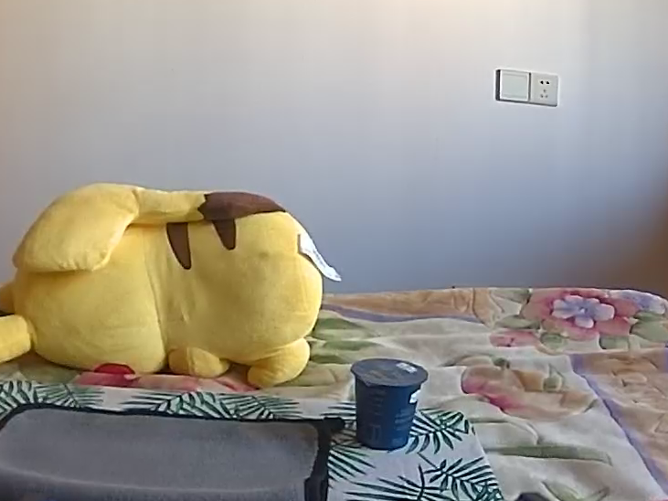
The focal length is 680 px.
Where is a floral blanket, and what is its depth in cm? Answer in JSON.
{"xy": [576, 403], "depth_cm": 72.8}
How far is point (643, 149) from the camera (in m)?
1.609
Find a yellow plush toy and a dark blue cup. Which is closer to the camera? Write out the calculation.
Yellow plush toy: at (200, 283), depth ≈ 77.1 cm
Dark blue cup: at (387, 387), depth ≈ 56.5 cm
Comparison: 56.5 < 77.1
Answer: dark blue cup
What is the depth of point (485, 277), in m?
1.763
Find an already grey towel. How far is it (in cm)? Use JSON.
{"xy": [129, 469], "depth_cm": 50.6}
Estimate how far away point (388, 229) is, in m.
1.751
